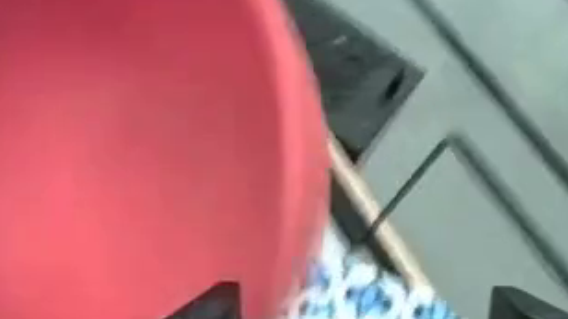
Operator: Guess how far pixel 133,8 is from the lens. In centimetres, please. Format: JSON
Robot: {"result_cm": 16.4}
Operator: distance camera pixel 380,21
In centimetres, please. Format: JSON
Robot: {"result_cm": 201.9}
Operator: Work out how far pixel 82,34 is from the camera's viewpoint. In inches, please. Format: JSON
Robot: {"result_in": 7.0}
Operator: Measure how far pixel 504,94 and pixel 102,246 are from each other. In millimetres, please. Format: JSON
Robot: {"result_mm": 2015}
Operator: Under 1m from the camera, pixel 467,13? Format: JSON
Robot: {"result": false}
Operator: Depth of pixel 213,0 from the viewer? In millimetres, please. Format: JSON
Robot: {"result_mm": 142}
